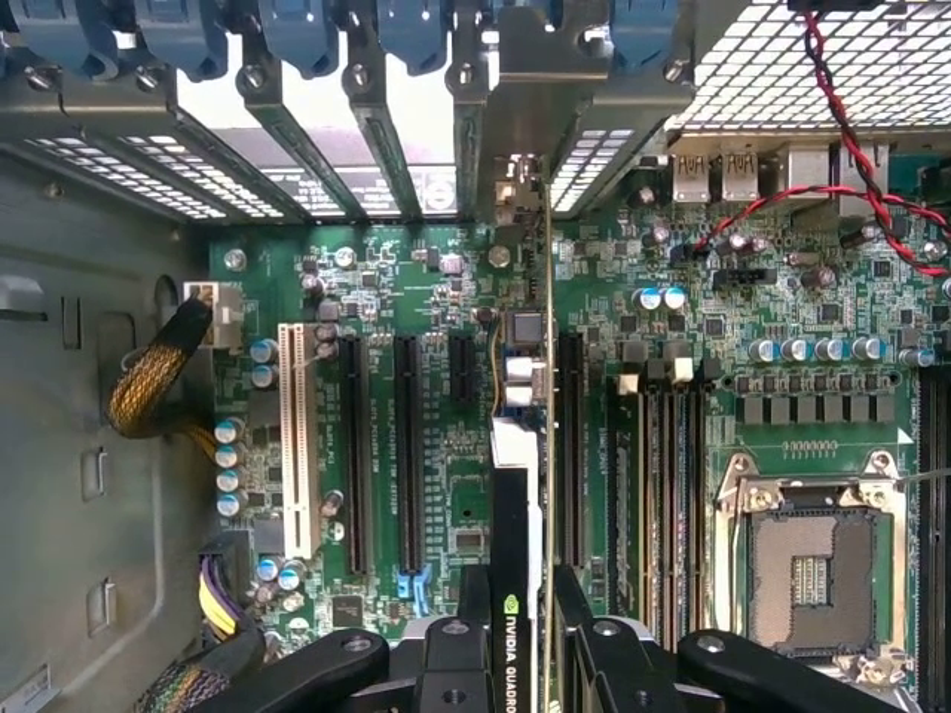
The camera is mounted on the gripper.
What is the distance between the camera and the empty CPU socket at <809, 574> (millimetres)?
228 mm
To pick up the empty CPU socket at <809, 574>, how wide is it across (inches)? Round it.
2 in
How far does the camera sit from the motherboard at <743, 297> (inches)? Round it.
9 in
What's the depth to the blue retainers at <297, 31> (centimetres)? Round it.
10 cm
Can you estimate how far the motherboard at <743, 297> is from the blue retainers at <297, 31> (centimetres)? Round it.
19 cm
